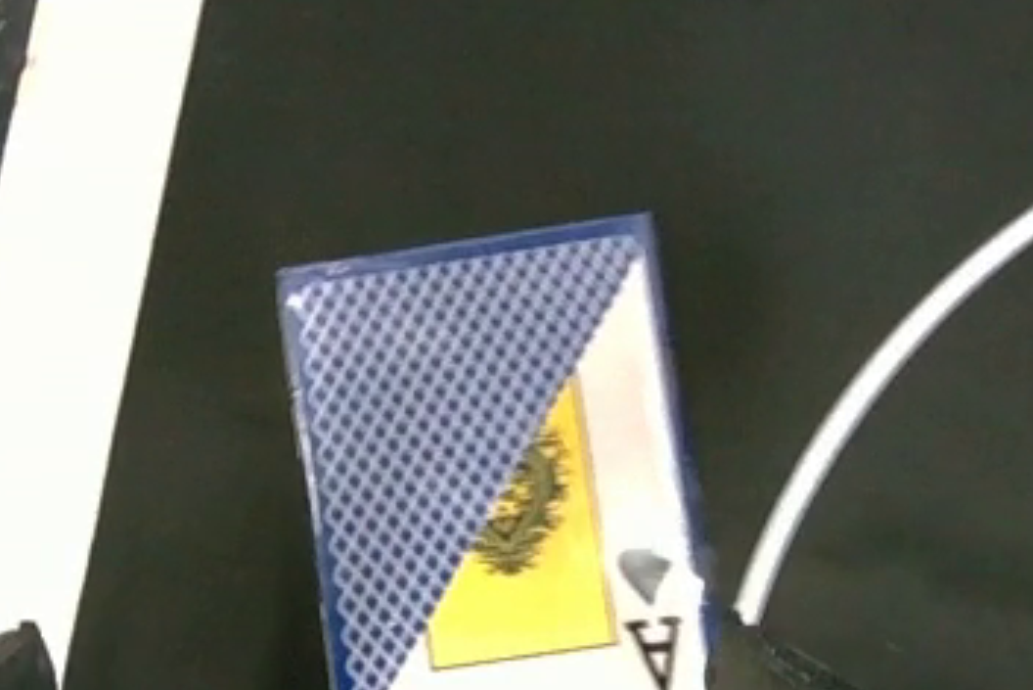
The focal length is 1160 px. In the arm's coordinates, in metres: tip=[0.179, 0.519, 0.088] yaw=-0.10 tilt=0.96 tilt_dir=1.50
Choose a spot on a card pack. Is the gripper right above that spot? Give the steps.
Card pack: pixel (509, 600)
Going straight down, the gripper lands at: (400, 643)
Gap right in the picture ≈ 0.019 m
Gap up in the picture ≈ 0.007 m
Picture right, in the arm's axes = (cos(yaw), sin(yaw)) = (cos(-0.10), sin(-0.10)) = (0.995, -0.100)
Picture up, in the arm's axes = (-sin(yaw), cos(yaw)) = (0.100, 0.995)
Move = gap right × picture right + gap up × picture up = 0.019 × (0.995, -0.100) + 0.007 × (0.100, 0.995) = (0.020, 0.005) m
Target = tip + move = (0.179, 0.519) + (0.020, 0.005) = (0.199, 0.524) m
Distance to move = √(0.020² + 0.005²) = 0.021 m
Lined up (within 0.02 m)? 0.021 ≥ 0.02, so no
